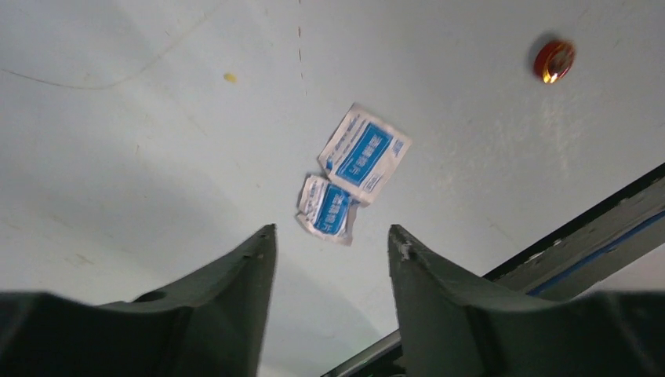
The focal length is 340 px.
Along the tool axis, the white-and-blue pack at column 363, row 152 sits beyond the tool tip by 7 centimeters.
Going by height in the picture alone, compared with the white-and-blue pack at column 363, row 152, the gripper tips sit lower.
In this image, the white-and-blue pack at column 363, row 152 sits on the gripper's right.
